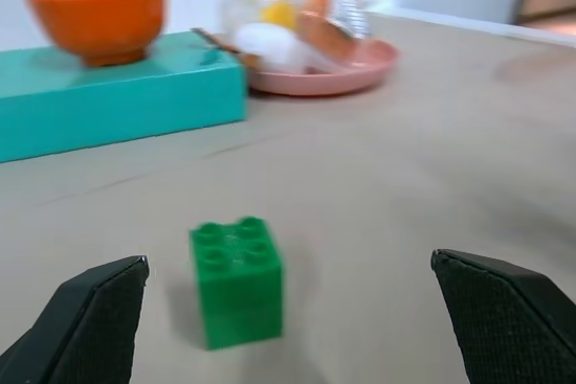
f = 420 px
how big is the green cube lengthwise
Roughly 0.047 m.
